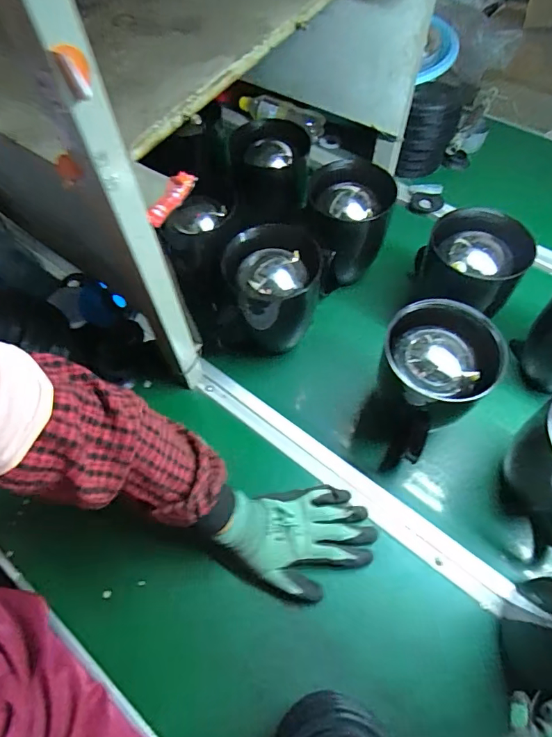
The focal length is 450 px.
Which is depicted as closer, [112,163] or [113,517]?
[112,163]

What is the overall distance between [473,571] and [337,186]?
531 millimetres

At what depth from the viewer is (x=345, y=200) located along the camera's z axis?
639mm

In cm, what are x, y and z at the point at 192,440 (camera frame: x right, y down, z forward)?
(-9.4, 7.8, 50.3)

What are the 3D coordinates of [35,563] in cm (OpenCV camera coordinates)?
(-30.1, 24.0, 57.4)

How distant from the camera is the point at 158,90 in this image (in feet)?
1.632

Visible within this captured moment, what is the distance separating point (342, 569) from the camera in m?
0.568

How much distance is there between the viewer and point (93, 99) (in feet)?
0.950

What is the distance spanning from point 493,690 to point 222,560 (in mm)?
315

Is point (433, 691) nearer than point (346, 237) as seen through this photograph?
Yes

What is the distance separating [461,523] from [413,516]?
0.226 feet

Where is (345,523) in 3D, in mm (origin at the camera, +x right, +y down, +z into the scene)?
(84, 186, 567)

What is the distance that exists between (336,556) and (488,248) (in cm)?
43.0

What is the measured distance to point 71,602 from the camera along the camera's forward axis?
553mm

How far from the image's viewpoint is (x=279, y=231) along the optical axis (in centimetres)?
60.3

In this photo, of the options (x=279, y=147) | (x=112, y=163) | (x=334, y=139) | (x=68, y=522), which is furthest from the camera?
(x=334, y=139)

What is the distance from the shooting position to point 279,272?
0.584 meters

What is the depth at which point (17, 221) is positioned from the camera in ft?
2.396

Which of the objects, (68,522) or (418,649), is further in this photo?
(68,522)

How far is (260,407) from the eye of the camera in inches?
26.19

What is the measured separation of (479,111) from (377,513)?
779mm

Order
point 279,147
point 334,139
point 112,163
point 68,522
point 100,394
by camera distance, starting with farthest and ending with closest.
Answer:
1. point 334,139
2. point 279,147
3. point 68,522
4. point 100,394
5. point 112,163

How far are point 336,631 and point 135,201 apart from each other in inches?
19.97
